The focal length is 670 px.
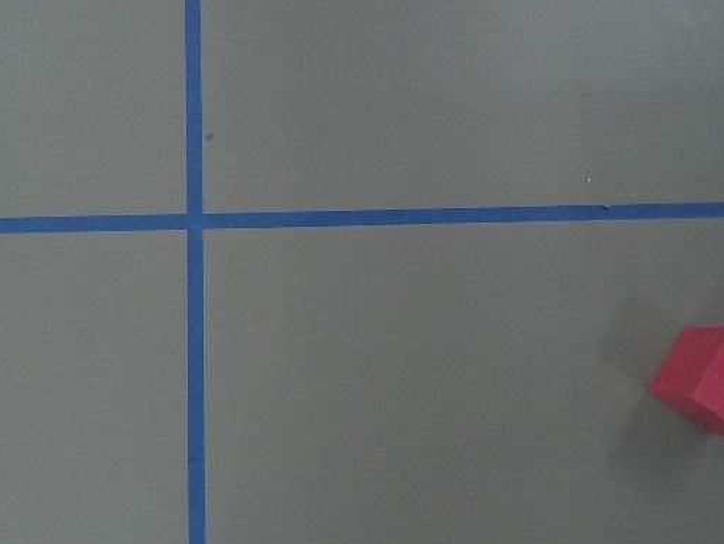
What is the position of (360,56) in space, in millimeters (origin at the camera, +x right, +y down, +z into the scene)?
(-1, -144, 444)

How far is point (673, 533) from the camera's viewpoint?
0.432m

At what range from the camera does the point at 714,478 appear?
437 millimetres

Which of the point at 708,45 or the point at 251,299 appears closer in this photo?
the point at 251,299

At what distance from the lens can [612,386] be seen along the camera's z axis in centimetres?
43.7

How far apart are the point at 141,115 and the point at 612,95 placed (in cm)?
31.5

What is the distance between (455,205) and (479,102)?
0.072 meters

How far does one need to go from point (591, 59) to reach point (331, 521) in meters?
0.349

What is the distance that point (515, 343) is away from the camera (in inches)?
17.12

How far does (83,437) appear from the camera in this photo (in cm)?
40.9

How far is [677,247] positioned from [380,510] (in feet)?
0.851

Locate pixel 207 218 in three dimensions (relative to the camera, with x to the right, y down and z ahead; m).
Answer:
(-0.100, -0.034, 0.427)

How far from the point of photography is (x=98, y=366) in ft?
1.357

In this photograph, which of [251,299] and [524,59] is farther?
[524,59]

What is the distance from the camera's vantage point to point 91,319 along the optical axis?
41.6 cm

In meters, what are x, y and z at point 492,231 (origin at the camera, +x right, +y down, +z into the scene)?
(0.086, -0.026, 0.440)

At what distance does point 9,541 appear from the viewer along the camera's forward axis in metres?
0.401

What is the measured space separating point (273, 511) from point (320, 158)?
0.226 m

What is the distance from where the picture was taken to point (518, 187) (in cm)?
44.4

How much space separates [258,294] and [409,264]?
0.326 feet

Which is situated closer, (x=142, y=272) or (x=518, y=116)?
(x=142, y=272)
